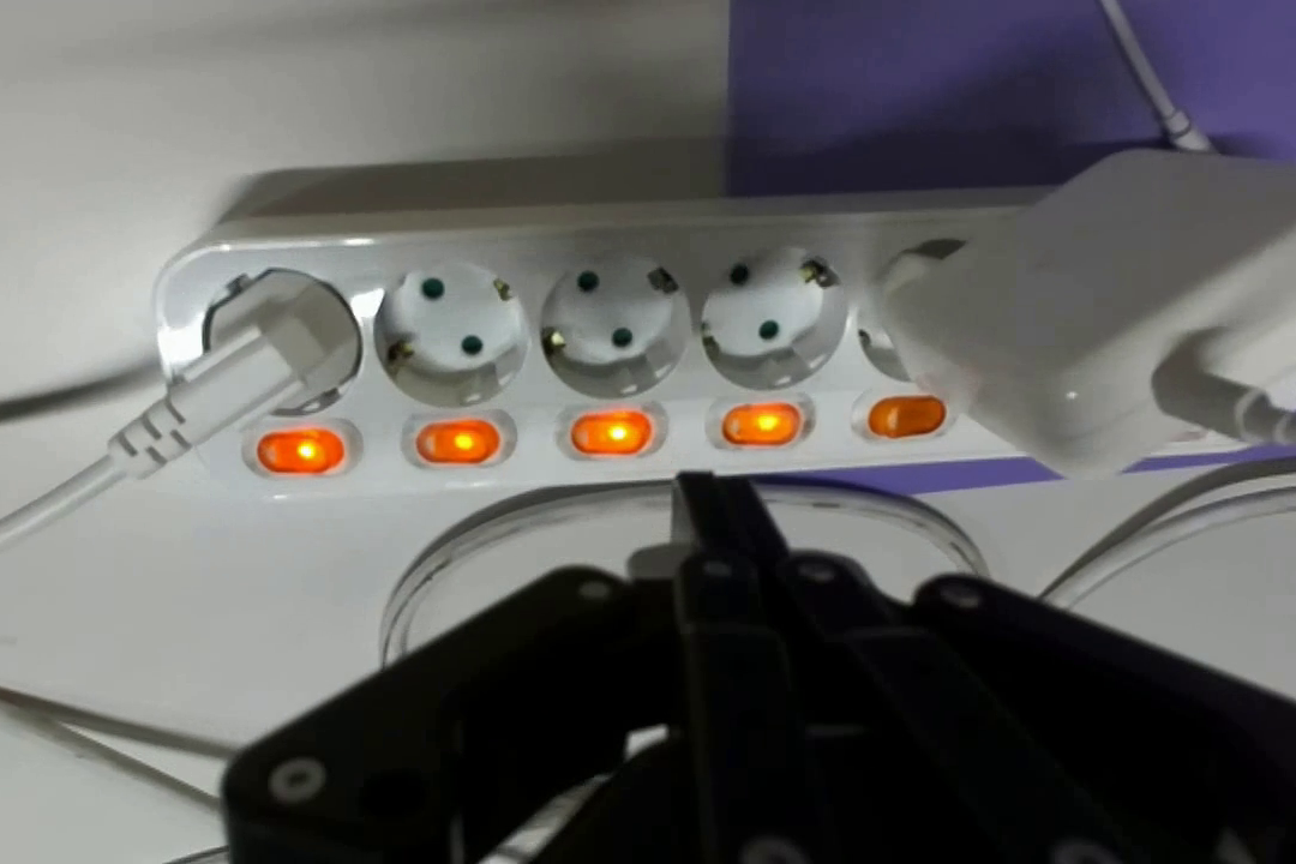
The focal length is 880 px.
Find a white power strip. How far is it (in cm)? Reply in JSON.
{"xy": [569, 259], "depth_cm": 21.9}
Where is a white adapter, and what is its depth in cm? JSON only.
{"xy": [1156, 268], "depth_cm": 16.9}
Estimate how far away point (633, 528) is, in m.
0.296
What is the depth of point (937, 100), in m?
0.250
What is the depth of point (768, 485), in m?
0.292
